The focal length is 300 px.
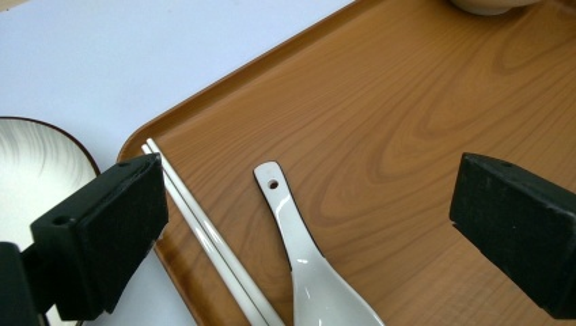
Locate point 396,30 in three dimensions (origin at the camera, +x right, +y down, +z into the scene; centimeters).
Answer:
(9.1, -11.0, 24.3)

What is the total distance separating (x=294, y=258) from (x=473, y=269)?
0.096 metres

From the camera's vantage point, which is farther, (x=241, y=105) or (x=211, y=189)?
(x=241, y=105)

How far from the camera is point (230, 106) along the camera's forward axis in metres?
0.214

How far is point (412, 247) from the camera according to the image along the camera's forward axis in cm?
16.2

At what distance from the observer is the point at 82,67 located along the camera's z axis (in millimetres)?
243

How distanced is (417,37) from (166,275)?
252 millimetres

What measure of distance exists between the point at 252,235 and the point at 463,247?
11.8 centimetres

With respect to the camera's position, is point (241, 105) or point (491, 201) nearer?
point (491, 201)

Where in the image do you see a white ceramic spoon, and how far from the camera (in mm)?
(309, 270), 150 mm

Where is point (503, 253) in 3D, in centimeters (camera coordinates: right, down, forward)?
(5.6, 2.4, 7.6)

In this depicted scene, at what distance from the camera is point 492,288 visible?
0.151m

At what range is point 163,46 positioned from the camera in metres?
0.252

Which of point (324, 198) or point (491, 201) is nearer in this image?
point (491, 201)

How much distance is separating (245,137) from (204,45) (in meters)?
0.105

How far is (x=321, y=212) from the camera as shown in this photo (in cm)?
17.4

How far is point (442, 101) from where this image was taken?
0.207 metres

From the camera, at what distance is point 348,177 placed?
0.600 feet
